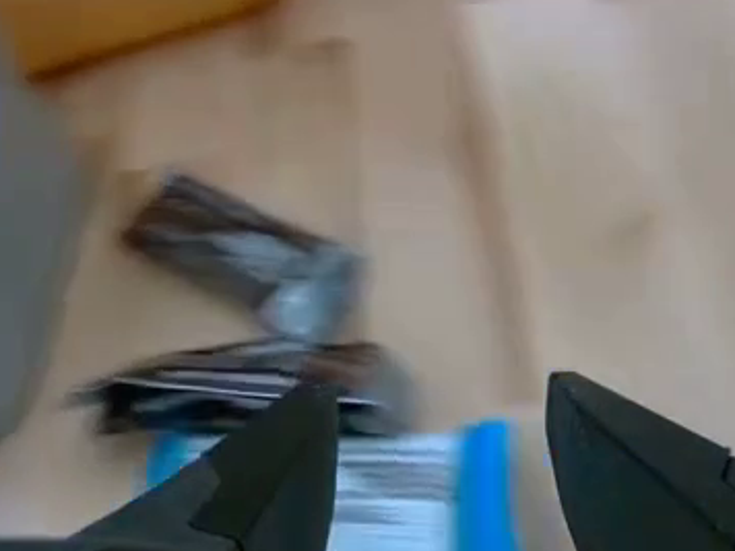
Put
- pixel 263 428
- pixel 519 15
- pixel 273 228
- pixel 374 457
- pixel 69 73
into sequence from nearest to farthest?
pixel 263 428
pixel 374 457
pixel 273 228
pixel 519 15
pixel 69 73

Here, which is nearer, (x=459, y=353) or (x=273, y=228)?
(x=459, y=353)

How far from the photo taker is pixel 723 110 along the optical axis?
187 mm

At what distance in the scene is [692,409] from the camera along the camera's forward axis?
146mm

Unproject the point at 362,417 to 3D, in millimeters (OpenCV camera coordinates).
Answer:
(-1, 33, 154)

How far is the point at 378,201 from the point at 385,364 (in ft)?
0.187

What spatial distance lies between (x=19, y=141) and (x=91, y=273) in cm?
4.6

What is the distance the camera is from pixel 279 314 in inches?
7.01

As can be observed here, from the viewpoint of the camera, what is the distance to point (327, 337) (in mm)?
179

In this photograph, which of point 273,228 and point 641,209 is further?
point 273,228

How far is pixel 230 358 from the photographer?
17.1 cm

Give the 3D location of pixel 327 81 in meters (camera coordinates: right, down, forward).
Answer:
(-0.014, -0.069, 0.240)

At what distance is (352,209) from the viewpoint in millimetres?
205

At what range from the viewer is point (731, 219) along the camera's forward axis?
0.168 m

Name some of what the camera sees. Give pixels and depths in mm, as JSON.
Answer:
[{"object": "blue-and-white bar", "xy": [409, 504], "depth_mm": 142}]

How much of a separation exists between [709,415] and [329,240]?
106mm

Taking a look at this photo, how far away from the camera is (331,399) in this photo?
95 millimetres

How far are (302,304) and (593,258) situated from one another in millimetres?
77
